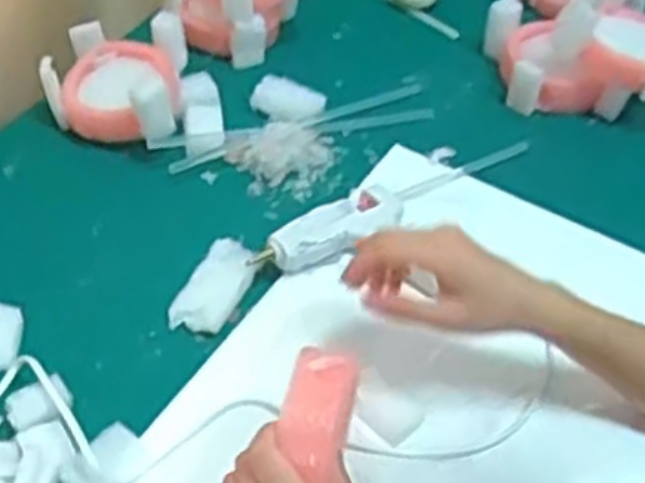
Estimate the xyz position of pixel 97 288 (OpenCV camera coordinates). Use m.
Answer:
(-0.168, 0.035, 0.745)

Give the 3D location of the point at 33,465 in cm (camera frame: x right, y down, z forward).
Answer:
(-17.8, 13.8, 61.3)

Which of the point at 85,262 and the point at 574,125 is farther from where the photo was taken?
the point at 574,125

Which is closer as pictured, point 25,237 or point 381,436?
point 381,436

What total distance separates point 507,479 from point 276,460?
0.202 m

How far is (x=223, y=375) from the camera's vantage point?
0.675 m

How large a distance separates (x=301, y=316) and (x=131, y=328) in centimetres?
12.8

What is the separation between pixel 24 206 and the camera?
2.589 feet

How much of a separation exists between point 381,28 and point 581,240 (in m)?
0.326

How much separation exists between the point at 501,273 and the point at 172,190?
30.8 cm

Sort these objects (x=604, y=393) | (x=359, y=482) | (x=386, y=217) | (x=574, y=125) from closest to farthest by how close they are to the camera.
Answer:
(x=359, y=482) < (x=604, y=393) < (x=386, y=217) < (x=574, y=125)

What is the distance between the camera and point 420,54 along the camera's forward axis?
1.025 meters

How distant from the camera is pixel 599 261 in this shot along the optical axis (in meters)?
0.846

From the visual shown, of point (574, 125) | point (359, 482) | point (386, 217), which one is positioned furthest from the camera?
point (574, 125)

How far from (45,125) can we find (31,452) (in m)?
0.344

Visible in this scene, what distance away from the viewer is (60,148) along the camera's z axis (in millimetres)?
848

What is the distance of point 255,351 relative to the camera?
68.5cm

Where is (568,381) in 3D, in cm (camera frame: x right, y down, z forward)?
(17.0, 9.7, 71.9)

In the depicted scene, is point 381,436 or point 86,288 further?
point 86,288

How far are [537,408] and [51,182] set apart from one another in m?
0.417

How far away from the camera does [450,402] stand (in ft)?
2.293

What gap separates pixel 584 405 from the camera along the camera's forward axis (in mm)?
711

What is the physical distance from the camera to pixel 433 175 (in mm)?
861
